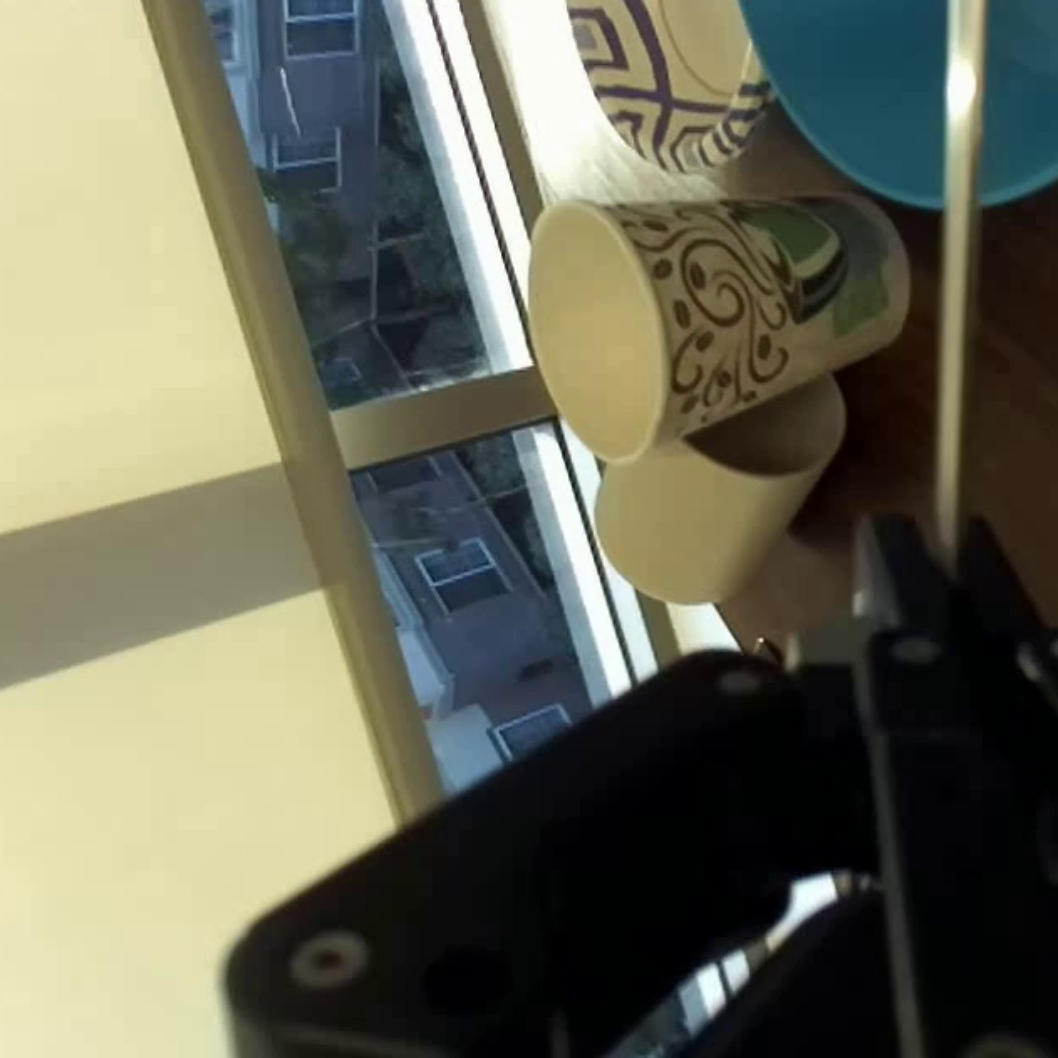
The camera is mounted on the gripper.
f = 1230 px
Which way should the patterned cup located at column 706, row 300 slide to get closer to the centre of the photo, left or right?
left
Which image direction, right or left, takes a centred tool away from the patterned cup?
left
